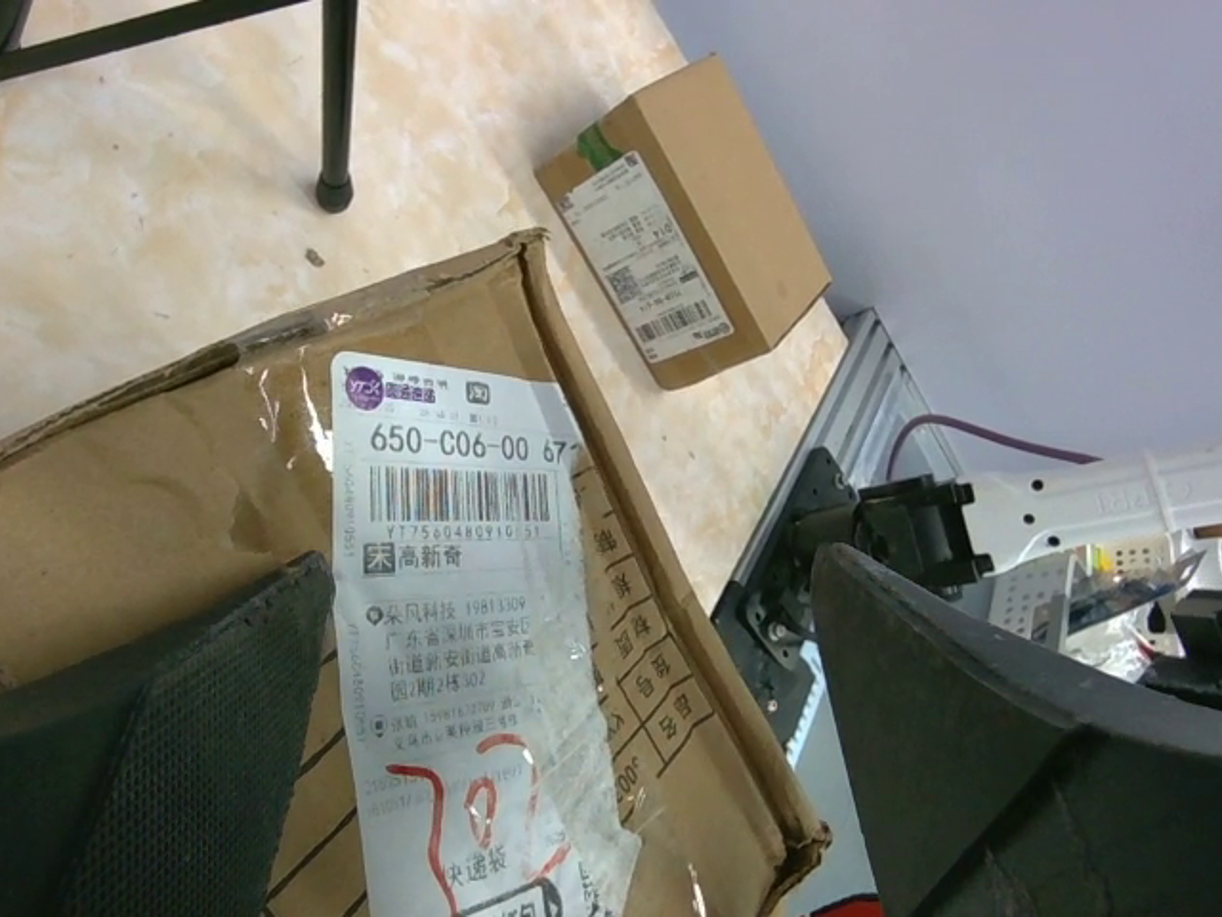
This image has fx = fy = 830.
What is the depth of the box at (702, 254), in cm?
50.6
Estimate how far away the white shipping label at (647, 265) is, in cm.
53.9
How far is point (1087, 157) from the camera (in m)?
0.665
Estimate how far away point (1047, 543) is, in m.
0.508
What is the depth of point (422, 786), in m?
0.151
